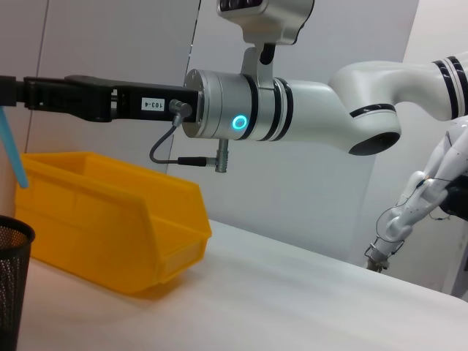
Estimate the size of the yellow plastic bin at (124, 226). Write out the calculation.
True size ≈ 23.6 cm
Edge pixels: (16, 196), (204, 251)
Size in pixels = √((204 - 16)² + (251 - 196)²) = 196 px
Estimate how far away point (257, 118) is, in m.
0.429
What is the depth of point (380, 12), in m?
0.794
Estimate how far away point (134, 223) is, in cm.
47.3
